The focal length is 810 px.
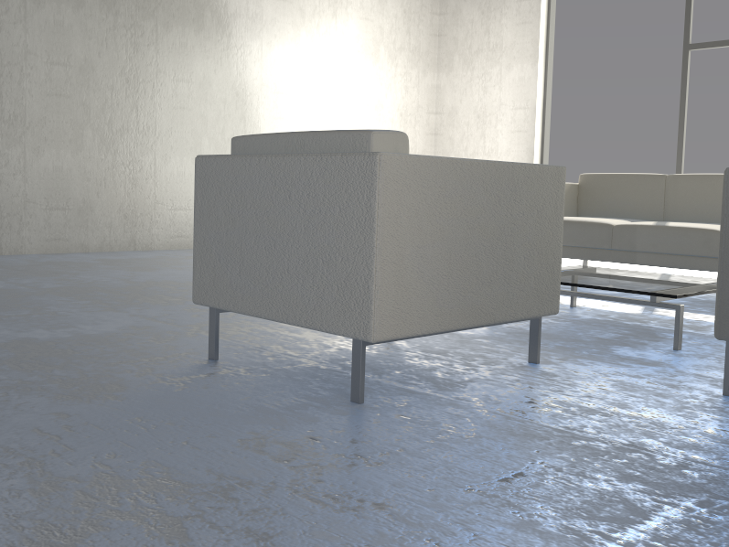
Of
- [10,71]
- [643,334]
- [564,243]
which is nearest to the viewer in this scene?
[643,334]

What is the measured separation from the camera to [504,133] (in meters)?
7.75

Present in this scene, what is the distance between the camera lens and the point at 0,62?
5.16m

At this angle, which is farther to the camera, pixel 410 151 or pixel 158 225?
pixel 410 151

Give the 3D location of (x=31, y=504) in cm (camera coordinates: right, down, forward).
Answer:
(-52, 36, 126)

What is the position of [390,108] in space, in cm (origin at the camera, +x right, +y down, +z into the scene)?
(25, -160, 783)

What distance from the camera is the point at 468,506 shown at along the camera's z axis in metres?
1.34

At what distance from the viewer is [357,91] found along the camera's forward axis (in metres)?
7.50

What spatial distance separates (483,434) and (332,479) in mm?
436

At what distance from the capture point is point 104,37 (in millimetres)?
5660

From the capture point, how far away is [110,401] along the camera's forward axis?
1870mm

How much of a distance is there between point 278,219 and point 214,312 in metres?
0.41

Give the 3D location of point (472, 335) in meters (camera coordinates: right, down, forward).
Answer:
(0.38, 0.22, 2.93)

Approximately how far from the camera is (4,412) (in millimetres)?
1747

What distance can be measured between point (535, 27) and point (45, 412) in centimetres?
664

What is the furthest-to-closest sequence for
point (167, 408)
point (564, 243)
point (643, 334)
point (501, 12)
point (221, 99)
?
point (501, 12), point (221, 99), point (564, 243), point (643, 334), point (167, 408)

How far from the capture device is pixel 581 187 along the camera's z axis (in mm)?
5245

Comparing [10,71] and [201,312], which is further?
[10,71]

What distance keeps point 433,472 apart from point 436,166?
2.58 ft

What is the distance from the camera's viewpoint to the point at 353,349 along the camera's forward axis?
1938 millimetres

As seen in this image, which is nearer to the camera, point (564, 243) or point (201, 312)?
point (201, 312)

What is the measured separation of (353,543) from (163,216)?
5270 mm

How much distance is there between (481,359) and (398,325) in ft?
2.16
